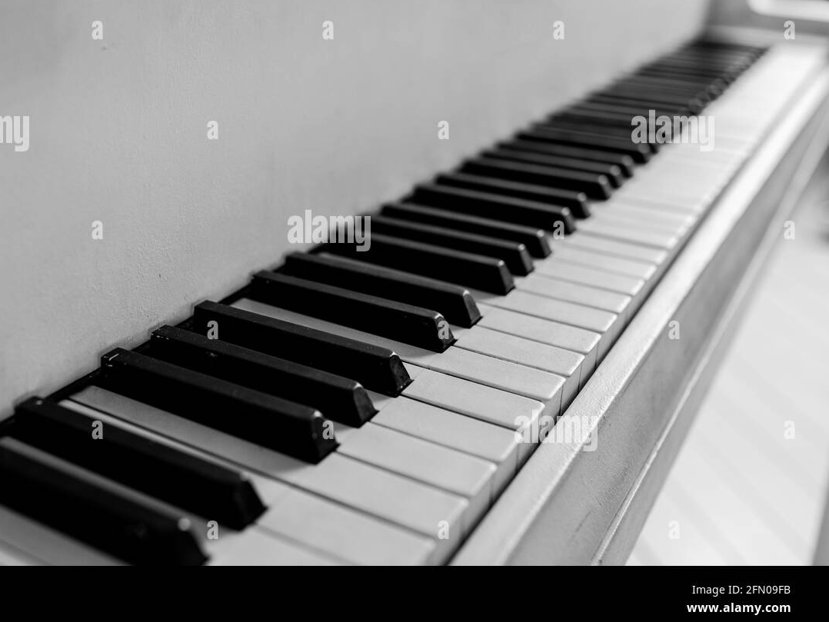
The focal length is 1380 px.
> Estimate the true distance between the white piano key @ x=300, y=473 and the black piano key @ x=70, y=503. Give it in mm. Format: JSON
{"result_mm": 73}
